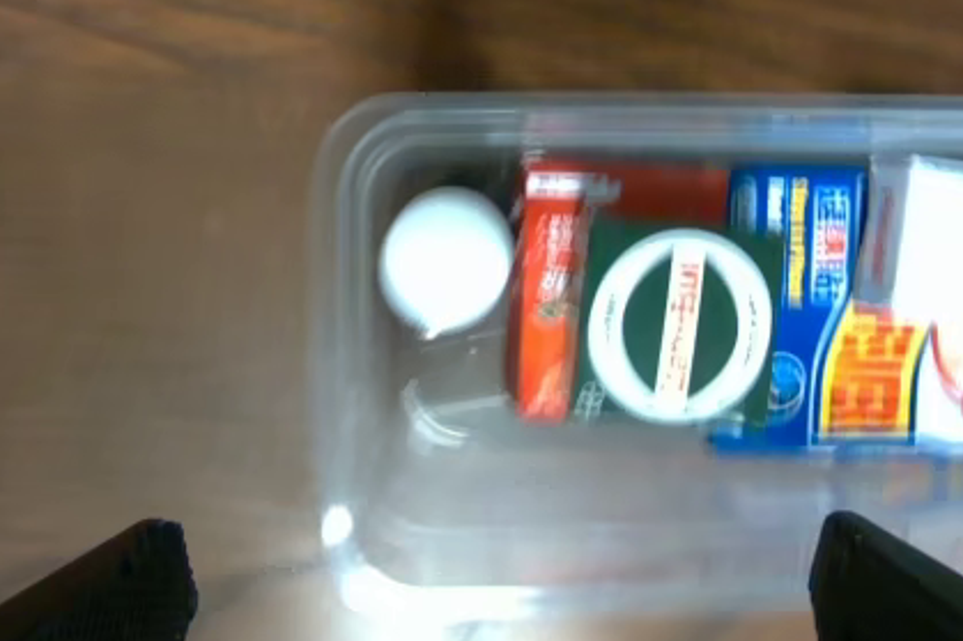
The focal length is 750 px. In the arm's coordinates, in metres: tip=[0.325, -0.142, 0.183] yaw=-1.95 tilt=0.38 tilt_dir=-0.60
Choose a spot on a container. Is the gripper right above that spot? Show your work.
Container: at (502, 518)
Spot straight below the gripper: (434, 336)
Error right in the picture ≈ 0.027 m
Error up in the picture ≈ -0.074 m
Picture right, in the arm's axes = (cos(yaw), sin(yaw)) = (cos(-1.95), sin(-1.95)) = (-0.370, -0.929)
Picture up, in the arm's axes = (-sin(yaw), cos(yaw)) = (0.929, -0.370)
Move = error right × picture right + error up × picture up = 0.027 × (-0.370, -0.929) + (-0.074) × (0.929, -0.370) = (-0.079, 0.002) m
New position = tip + move = (0.325, -0.142) + (-0.079, 0.002) = (0.246, -0.140) m
Distance to move = √((-0.079)² + 0.002²) = 0.079 m
Lined up (within 0.02 m)? 0.079 ≥ 0.02, so no
